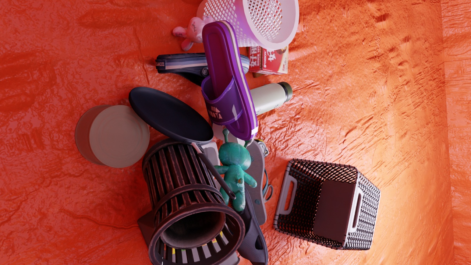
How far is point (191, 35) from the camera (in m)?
0.774
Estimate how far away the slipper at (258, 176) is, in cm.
97.2
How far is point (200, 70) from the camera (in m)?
0.775
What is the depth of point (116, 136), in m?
0.650
